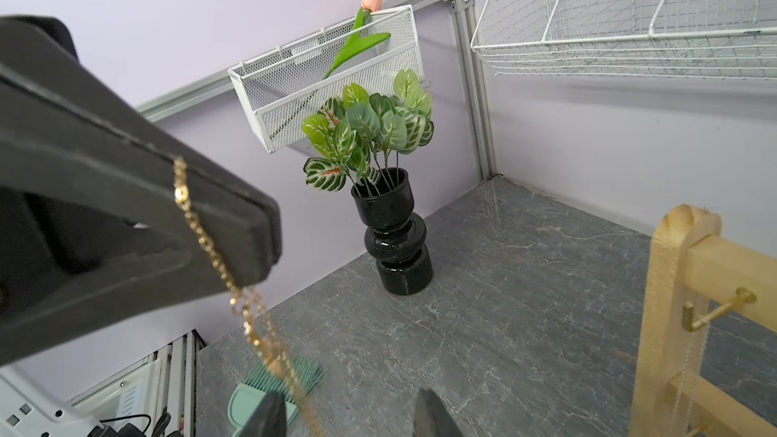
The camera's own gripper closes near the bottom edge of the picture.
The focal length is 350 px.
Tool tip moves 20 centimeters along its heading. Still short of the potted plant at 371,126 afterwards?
Yep
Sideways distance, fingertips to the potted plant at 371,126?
3.1 centimeters to the right
